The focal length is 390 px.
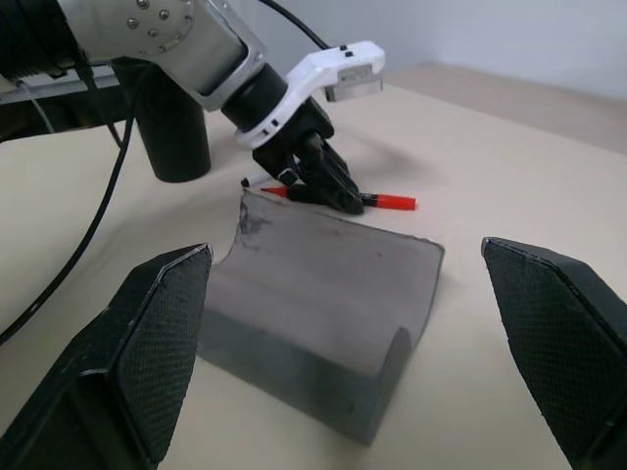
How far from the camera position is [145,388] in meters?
0.06

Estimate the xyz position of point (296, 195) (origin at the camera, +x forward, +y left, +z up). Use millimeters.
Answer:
(340, 11, 34)

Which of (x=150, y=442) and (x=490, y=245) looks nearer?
(x=150, y=442)

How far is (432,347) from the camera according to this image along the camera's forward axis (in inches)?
8.01

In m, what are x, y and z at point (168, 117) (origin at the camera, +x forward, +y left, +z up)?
(0.344, 0.126, 0.105)

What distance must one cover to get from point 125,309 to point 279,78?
9.82 inches

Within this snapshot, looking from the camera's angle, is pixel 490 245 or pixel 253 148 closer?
pixel 490 245

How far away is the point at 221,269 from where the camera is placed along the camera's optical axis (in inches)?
10.39

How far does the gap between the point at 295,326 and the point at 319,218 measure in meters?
0.07

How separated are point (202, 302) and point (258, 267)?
16.8 cm

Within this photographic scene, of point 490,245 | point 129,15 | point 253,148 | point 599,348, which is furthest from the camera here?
point 253,148

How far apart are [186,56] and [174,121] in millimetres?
119

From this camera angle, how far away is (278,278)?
25.1 centimetres

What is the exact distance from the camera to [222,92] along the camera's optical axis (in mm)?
262

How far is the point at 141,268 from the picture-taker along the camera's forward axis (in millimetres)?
77

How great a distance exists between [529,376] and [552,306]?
1.8cm

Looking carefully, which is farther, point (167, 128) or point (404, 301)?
point (167, 128)

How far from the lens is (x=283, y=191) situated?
0.35 m

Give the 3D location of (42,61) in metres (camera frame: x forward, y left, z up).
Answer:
(0.204, 0.143, 0.092)

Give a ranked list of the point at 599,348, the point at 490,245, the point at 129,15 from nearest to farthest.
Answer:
1. the point at 599,348
2. the point at 490,245
3. the point at 129,15

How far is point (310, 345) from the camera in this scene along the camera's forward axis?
0.679 feet

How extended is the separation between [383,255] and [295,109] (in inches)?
4.98

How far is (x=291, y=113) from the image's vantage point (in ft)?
0.92
